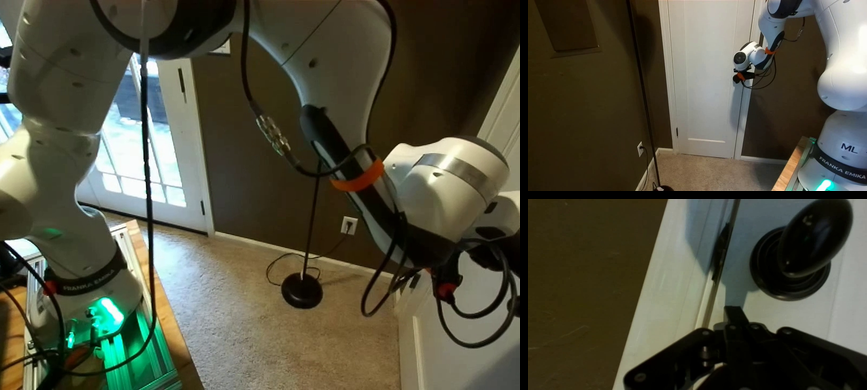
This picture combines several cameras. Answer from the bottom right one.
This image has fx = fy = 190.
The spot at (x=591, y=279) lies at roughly 225 millimetres from the camera.
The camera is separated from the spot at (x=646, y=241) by 228 millimetres.
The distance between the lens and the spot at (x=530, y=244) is 234 millimetres.
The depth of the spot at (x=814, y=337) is 114 millimetres.
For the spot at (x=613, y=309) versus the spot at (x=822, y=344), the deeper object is the spot at (x=613, y=309).
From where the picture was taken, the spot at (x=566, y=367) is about 218 millimetres away.
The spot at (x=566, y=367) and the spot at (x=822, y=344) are 249 millimetres apart.
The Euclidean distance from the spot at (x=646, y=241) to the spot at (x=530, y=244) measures 142 millimetres.
